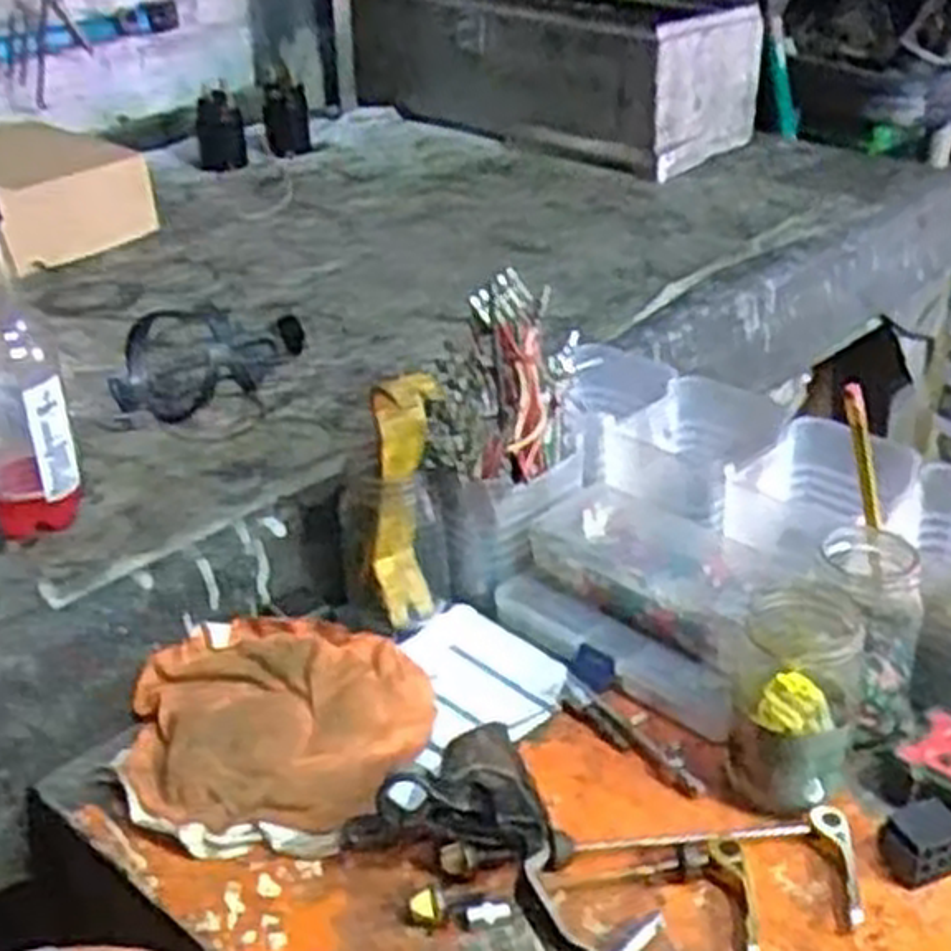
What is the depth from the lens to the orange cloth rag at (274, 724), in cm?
68.2
